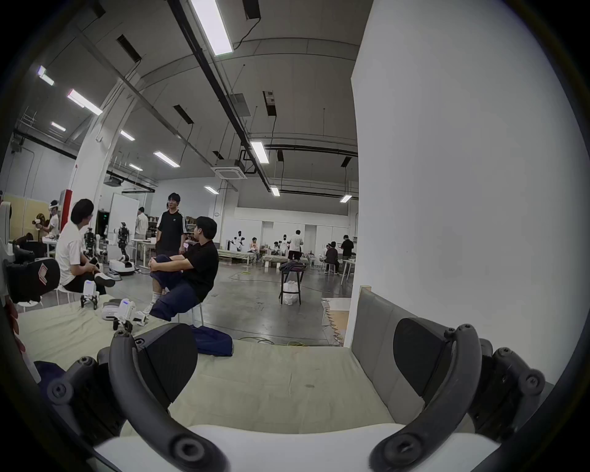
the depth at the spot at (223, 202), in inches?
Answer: 335.2 inches
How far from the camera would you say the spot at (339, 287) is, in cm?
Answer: 452.7 centimetres
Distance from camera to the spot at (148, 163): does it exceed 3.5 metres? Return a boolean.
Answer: true
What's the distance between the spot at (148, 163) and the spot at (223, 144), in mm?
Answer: 5218 millimetres
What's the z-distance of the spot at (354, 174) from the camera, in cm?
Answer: 875.1 centimetres
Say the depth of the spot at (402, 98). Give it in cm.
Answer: 61.4 centimetres
